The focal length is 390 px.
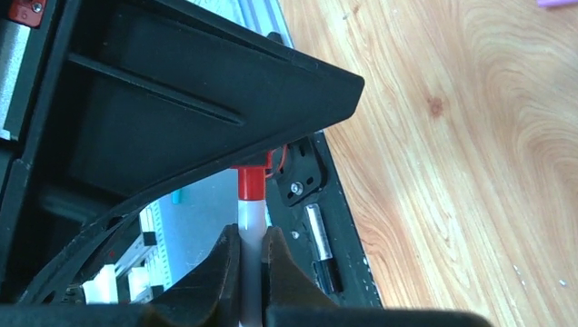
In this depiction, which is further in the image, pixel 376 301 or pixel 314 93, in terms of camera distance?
pixel 376 301

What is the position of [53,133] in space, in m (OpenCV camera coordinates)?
(-0.060, -0.008, 0.097)

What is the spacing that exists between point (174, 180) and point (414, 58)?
0.873 feet

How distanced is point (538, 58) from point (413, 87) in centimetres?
9.0

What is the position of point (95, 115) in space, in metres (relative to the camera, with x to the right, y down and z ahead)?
(-0.054, -0.013, 0.106)

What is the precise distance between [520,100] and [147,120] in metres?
0.241

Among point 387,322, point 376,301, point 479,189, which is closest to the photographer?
point 387,322

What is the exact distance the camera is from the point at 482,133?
0.905ft

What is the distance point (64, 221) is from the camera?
107 millimetres

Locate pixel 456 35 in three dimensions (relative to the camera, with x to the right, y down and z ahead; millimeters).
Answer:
(122, -93, 294)

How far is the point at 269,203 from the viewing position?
0.462 meters

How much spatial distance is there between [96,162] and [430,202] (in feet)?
0.845

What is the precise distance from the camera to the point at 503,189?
0.863 feet

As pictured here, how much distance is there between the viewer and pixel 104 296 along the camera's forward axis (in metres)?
0.905

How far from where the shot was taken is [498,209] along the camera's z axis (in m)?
0.264

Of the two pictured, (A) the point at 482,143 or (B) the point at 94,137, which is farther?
(A) the point at 482,143

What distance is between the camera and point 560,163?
0.782 feet

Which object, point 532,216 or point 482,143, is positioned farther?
point 482,143

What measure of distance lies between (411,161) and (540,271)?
0.117 m

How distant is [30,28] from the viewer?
9.3cm

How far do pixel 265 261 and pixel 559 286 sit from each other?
0.715 feet

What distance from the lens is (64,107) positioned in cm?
9.8

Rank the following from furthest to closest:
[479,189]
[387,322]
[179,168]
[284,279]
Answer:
1. [479,189]
2. [179,168]
3. [284,279]
4. [387,322]
